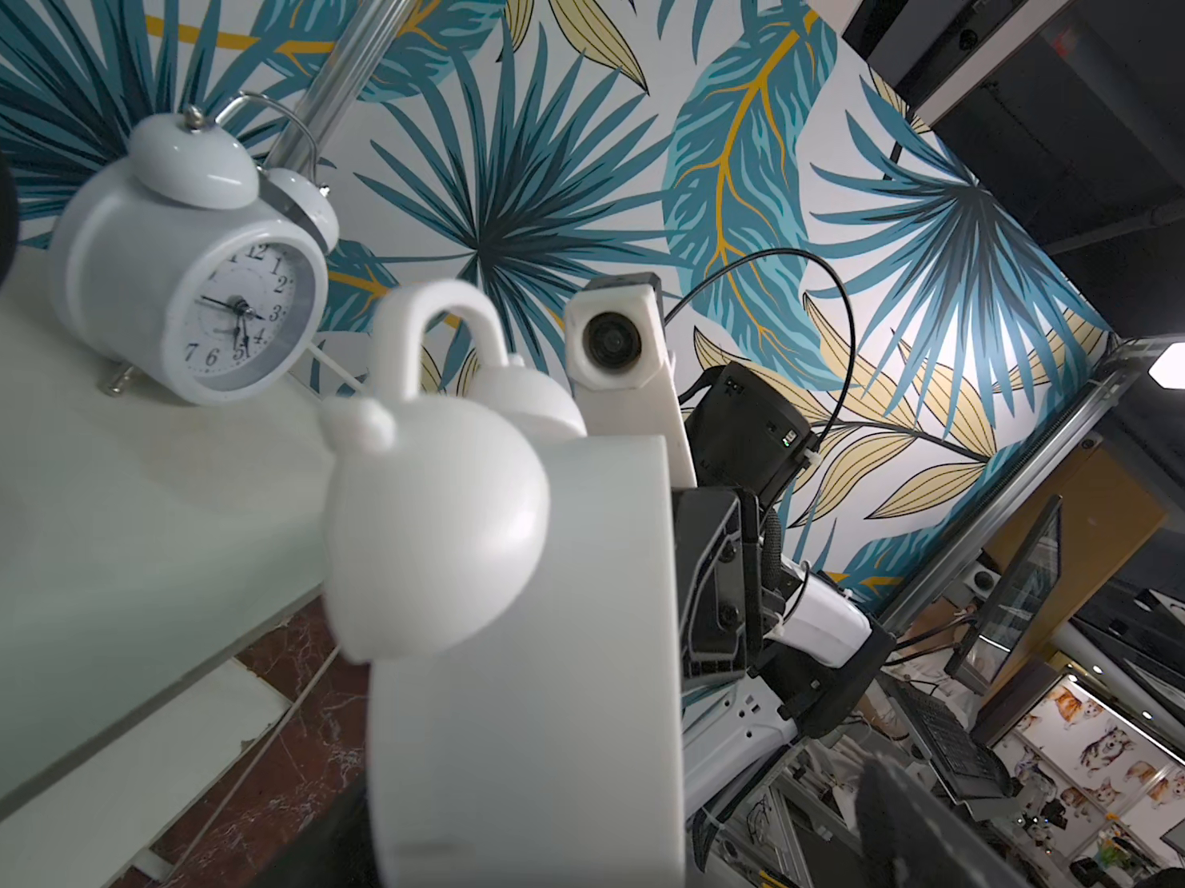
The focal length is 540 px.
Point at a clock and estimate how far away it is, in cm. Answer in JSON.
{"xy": [189, 244], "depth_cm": 18.8}
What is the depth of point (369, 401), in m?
0.061
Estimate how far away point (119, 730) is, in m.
0.130
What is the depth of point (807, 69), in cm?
67.8
